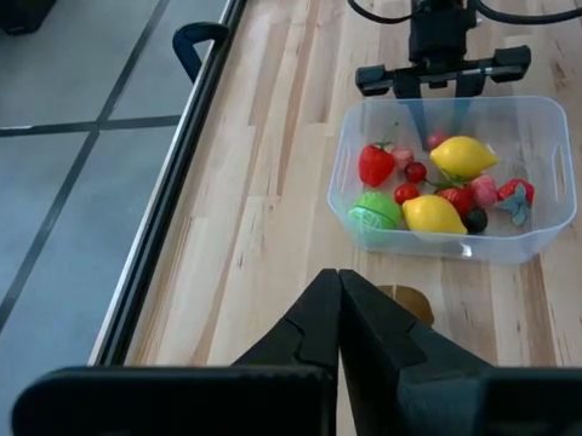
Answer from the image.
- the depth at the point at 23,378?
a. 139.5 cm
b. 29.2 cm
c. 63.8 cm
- a
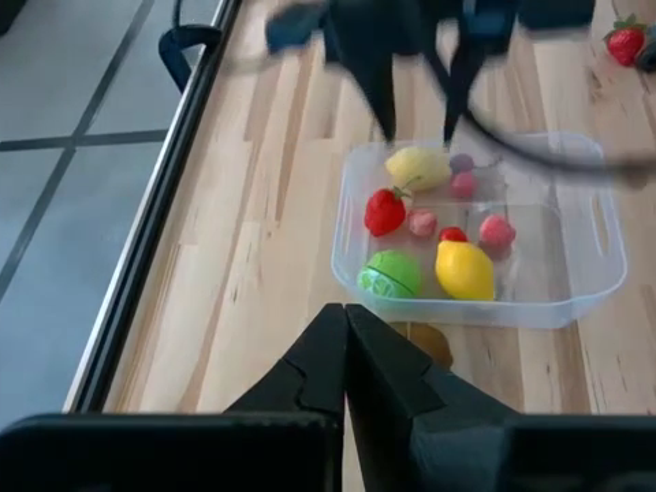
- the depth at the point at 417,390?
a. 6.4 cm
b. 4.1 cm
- a
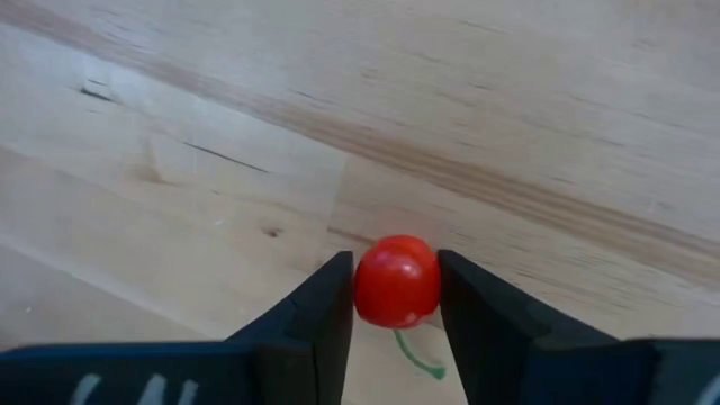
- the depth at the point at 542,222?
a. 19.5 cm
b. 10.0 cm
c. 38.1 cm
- b
